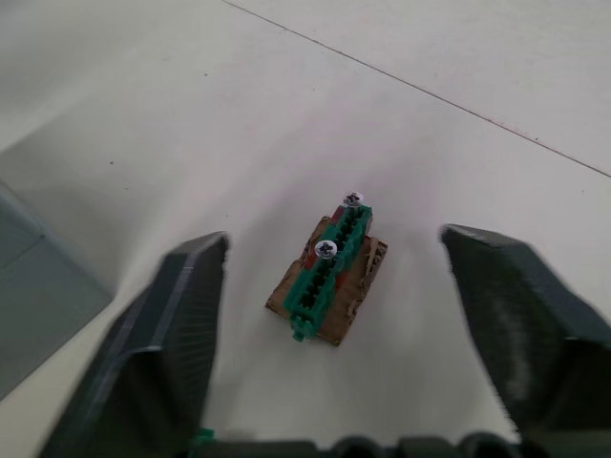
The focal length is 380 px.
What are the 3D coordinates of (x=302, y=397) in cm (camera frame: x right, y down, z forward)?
(-0.1, 5.0, 11.2)

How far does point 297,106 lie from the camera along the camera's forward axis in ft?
0.609

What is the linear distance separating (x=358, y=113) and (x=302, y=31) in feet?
0.249

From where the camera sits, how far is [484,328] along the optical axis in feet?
0.266

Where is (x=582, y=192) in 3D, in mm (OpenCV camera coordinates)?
(111, -14, 150)

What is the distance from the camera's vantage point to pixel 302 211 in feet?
0.490

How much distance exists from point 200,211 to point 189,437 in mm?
95

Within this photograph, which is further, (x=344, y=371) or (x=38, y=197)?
(x=38, y=197)

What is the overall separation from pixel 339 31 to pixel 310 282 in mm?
168

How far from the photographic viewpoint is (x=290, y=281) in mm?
124

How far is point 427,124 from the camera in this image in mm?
175

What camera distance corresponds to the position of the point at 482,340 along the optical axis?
81mm

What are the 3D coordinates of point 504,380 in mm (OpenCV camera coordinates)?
(38, 30, 73)

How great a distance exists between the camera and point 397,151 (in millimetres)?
167

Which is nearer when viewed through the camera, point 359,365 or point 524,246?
point 524,246

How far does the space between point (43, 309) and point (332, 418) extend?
0.292 ft

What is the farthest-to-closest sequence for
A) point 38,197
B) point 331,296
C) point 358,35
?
point 358,35, point 38,197, point 331,296

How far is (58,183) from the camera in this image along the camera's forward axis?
16.1 cm

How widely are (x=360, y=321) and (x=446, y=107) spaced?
4.55 inches

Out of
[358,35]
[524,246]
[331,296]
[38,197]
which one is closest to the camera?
[524,246]

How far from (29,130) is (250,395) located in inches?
6.54

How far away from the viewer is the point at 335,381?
114 mm

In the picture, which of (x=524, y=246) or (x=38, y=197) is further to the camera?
(x=38, y=197)
